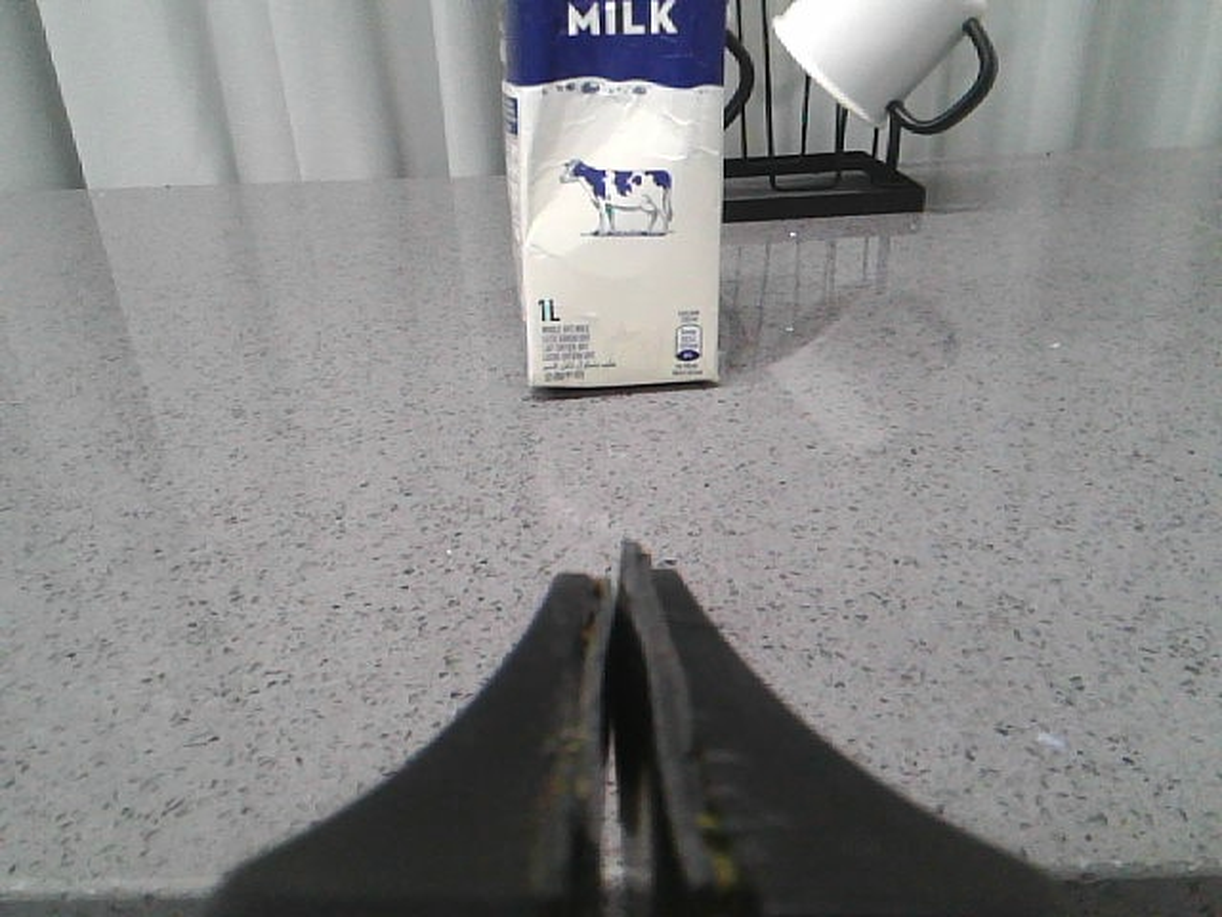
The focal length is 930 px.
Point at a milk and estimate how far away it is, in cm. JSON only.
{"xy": [613, 81], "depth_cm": 31.0}
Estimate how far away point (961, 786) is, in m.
0.187
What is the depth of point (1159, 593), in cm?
23.8
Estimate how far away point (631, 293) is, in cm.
34.0
